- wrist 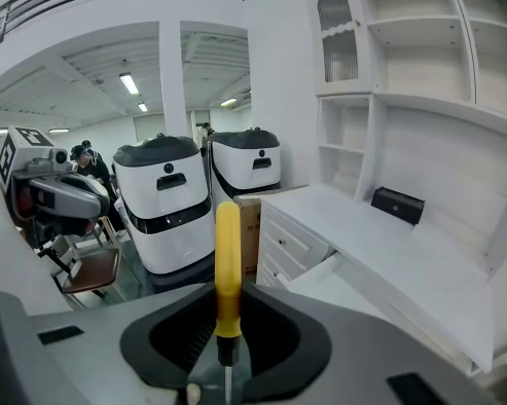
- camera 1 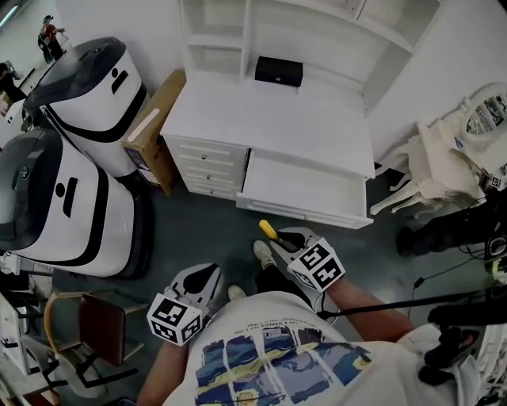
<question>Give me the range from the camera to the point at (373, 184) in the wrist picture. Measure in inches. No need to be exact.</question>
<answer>The distance from the camera to the point at (373, 184) in the wrist picture is 30 in.</answer>
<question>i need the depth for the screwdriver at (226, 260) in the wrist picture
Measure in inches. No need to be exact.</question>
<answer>Along the camera's viewing axis, the screwdriver at (226, 260) in the wrist picture is 4 in out.</answer>
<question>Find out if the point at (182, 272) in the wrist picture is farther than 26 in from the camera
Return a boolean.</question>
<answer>True</answer>
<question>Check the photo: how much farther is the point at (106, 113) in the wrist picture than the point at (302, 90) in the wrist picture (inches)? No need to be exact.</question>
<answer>The point at (106, 113) in the wrist picture is farther from the camera than the point at (302, 90) in the wrist picture by 84 in.</answer>
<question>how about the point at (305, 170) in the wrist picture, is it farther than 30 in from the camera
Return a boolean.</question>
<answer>True</answer>
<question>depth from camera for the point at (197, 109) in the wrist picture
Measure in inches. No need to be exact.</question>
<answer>The point at (197, 109) in the wrist picture appears at a camera distance of 157 in.</answer>
